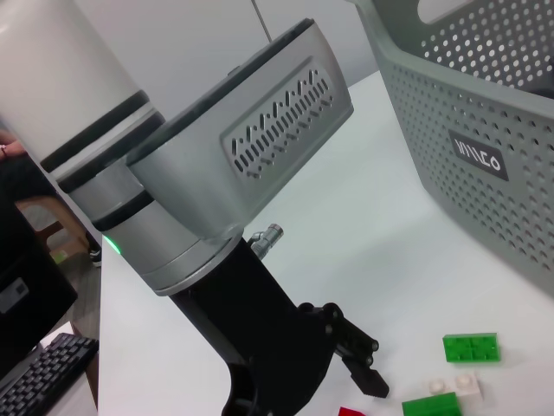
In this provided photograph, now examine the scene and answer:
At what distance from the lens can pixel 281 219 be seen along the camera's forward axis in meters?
0.56

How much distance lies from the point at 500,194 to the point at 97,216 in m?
0.24

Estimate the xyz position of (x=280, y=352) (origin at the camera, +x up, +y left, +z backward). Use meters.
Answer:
(-0.071, 0.001, -0.266)

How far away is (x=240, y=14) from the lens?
0.75 meters

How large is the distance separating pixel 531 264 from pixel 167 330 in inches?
12.58

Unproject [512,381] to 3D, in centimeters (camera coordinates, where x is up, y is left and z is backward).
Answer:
(-10.0, -13.4, -31.0)

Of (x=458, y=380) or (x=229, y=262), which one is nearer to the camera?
(x=229, y=262)

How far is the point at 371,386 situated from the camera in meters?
0.33

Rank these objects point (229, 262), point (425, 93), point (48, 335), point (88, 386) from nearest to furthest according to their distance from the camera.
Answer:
point (229, 262), point (425, 93), point (88, 386), point (48, 335)

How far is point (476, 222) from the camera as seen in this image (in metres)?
0.39

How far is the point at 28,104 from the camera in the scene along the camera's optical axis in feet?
0.71

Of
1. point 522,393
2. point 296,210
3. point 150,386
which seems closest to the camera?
point 522,393

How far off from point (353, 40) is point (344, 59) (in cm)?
3.0

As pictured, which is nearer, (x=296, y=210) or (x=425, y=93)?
(x=425, y=93)

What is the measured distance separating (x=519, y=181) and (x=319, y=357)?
14.8 centimetres

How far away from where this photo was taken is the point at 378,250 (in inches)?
17.91

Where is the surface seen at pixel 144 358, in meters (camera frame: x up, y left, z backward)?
(-0.133, 0.125, -0.477)

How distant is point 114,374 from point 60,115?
0.32m

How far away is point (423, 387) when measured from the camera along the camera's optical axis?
13.04 inches

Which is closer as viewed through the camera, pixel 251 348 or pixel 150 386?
pixel 251 348

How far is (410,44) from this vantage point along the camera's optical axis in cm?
47.6

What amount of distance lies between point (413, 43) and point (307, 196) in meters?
0.19

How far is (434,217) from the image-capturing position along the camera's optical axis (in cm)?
45.8
